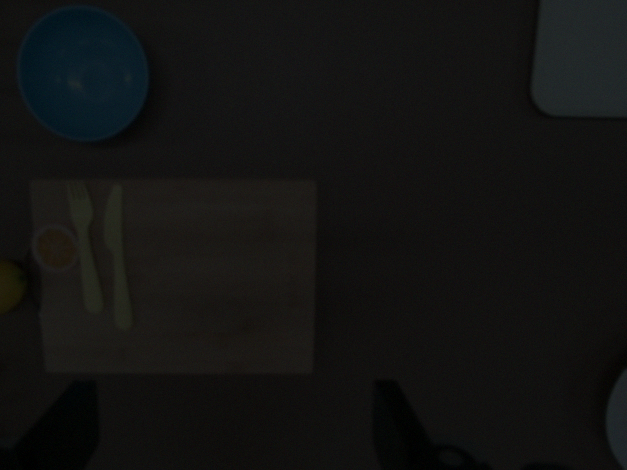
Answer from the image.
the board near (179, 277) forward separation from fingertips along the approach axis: 0.38 metres
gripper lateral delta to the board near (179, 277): 0.09 metres left
